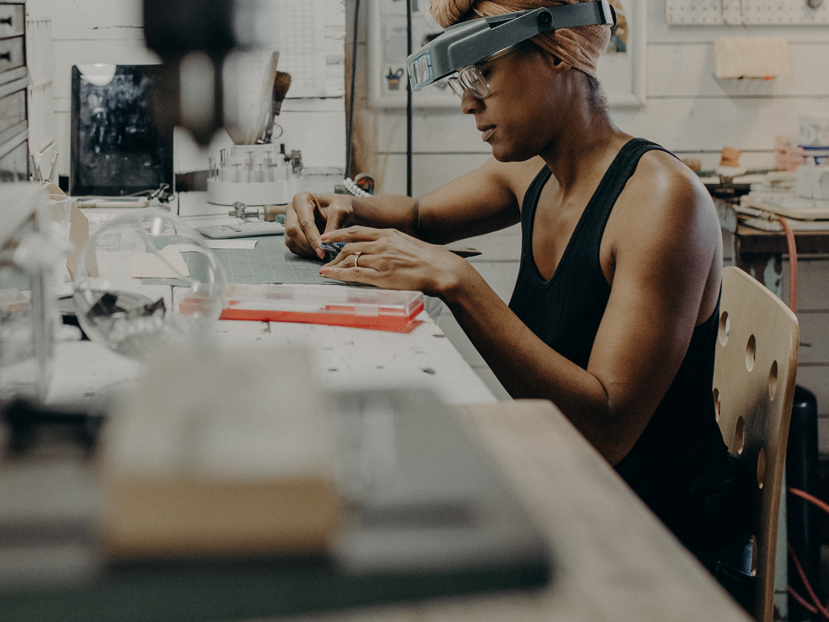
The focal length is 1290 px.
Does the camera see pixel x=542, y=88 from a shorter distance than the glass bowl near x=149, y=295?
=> Nope.
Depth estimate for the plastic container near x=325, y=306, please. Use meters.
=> 1.7
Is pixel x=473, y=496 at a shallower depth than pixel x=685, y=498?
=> Yep.
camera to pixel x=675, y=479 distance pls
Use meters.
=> 1.7
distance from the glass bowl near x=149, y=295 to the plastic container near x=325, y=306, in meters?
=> 0.3
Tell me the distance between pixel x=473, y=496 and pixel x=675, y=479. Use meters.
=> 0.9
